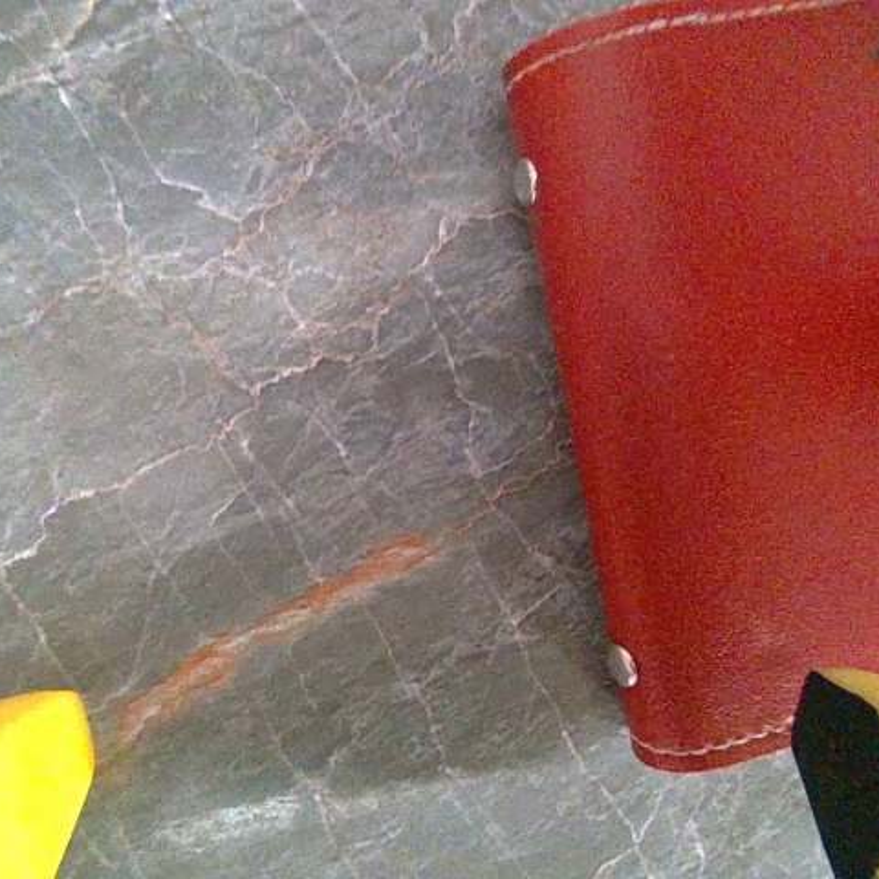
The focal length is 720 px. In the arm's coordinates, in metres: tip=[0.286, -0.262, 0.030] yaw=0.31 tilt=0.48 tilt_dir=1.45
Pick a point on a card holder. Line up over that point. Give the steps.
Card holder: at (770, 367)
Spot straight below the gripper: (415, 662)
Error right in the image: about 0.048 m
Error up in the image: about 0.044 m
Image right, in the arm's axes = (cos(yaw), sin(yaw)) = (cos(0.31), sin(0.31)) = (0.952, 0.305)
Image up, in the arm's axes = (-sin(yaw), cos(yaw)) = (-0.305, 0.952)
Move = error right * image right + error up * image up = 0.048 * (0.952, 0.305) + 0.044 * (-0.305, 0.952) = (0.032, 0.057) m
Target = tip + move = (0.286, -0.262) + (0.032, 0.057) = (0.318, -0.205) m
Distance to move = sqrt(0.032^2 + 0.057^2) = 0.065 m
Lined up already (within 0.02 m)? 0.065 >= 0.02, so no
